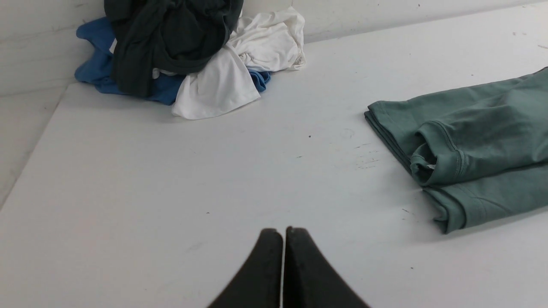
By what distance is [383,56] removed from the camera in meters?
0.702

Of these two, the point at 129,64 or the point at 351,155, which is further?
the point at 129,64

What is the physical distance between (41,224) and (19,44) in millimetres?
430

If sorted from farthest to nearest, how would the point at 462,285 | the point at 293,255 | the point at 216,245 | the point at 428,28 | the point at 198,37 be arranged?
the point at 428,28 → the point at 198,37 → the point at 216,245 → the point at 462,285 → the point at 293,255

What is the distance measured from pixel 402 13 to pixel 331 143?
1.435 feet

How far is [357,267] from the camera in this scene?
37.5 cm

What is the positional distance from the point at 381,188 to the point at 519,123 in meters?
0.164

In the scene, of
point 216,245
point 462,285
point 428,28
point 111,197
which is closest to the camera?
point 462,285

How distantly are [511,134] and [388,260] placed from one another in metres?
0.204

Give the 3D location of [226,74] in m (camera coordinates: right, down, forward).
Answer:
(-0.078, -0.135, 0.614)

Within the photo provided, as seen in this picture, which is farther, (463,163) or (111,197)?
(111,197)

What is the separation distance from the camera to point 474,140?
444 mm

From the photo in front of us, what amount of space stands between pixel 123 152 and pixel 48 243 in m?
0.168

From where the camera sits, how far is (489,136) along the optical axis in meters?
0.438

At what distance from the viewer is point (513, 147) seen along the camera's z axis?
422 mm

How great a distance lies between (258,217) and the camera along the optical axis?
0.440m

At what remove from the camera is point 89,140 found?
0.608m

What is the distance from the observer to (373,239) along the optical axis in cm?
39.9

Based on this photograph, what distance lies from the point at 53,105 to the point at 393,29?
67.5 centimetres

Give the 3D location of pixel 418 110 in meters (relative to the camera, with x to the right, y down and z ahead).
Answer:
(0.203, -0.069, 0.553)

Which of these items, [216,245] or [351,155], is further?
[351,155]

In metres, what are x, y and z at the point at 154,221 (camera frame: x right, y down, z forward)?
(-0.143, 0.074, 0.455)

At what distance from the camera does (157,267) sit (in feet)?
1.327
